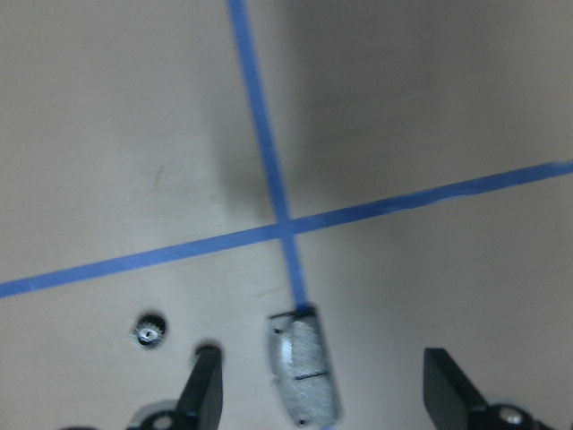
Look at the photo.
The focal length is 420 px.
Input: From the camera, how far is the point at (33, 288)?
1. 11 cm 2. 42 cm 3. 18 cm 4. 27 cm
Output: 4
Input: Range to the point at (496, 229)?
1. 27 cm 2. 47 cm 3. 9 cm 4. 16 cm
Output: 1
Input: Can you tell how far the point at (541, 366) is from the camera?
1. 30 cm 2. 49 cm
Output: 1
